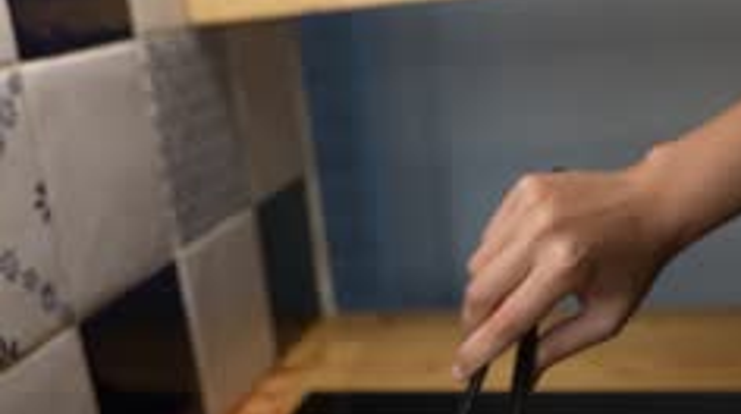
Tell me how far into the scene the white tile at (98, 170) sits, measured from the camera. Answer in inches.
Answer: 38.8 inches
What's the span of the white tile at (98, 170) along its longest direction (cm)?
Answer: 13.8 centimeters
